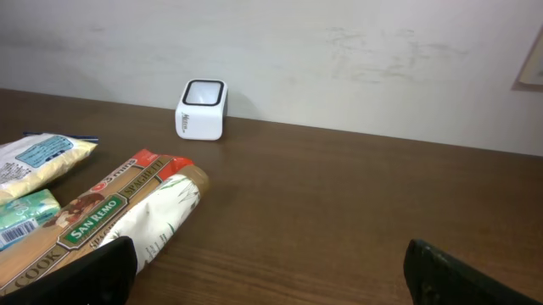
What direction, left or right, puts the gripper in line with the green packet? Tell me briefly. Confirmed: left.
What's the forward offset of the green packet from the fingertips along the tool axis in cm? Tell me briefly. 16.5 cm ahead.
